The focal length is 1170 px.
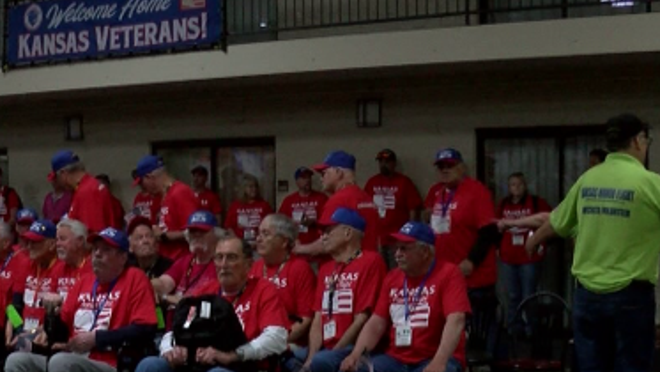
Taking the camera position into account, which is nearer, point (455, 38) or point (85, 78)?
point (455, 38)

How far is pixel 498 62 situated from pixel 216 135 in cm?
408

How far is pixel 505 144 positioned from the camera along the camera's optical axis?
1260 centimetres

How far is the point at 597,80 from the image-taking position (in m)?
11.8

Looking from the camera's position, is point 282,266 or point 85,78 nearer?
point 282,266

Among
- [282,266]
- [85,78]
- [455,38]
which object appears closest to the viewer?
[282,266]

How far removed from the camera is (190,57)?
12.9m

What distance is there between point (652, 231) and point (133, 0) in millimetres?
8811

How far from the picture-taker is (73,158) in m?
8.90

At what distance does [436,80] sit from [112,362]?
7.38 meters

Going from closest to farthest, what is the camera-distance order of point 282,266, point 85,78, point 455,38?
point 282,266 < point 455,38 < point 85,78

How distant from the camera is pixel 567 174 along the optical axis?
12.2 meters

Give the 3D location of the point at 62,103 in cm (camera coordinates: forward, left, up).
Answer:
(1531, 345, 105)

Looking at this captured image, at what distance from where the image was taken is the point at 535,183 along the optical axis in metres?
12.5

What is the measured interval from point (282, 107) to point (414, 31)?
97.5 inches

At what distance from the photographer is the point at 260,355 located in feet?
18.2

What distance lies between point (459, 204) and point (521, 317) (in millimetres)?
1504

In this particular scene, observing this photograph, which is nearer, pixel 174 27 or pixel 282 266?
pixel 282 266

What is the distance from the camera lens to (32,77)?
14.1m

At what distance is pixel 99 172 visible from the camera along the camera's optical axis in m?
15.1

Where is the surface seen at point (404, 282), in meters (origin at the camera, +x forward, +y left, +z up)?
(6.23, -0.40, -0.52)

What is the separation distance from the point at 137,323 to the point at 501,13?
25.3 feet

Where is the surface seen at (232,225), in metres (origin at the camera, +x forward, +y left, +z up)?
(12.95, 1.07, -0.45)
